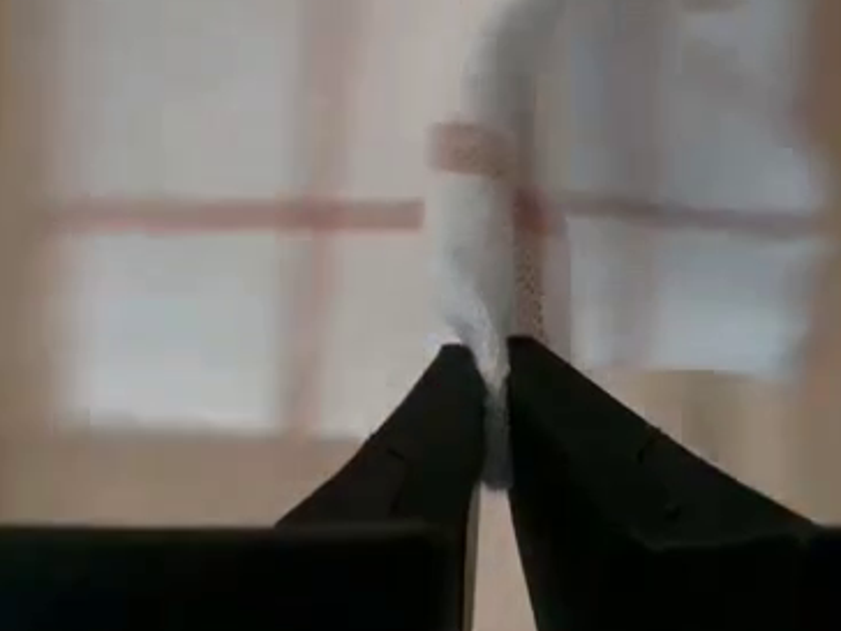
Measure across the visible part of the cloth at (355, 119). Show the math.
Real span ~ 19.7 cm
Opposite edges: (51, 131), (799, 103)
Span in pixels = sqrt((799 - 51)**2 + (131 - 103)**2) = 749 px
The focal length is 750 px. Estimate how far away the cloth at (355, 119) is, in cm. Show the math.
Depth = focal length * real span / span in pixels = 750 * 19.7 / 749 = 19.7 cm
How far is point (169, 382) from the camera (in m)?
0.201
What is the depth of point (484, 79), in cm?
19.5
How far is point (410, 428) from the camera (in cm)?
7.3
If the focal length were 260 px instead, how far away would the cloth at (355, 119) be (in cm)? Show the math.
Depth = focal length * real span / span in pixels = 260 * 19.7 / 749 = 6.8 cm
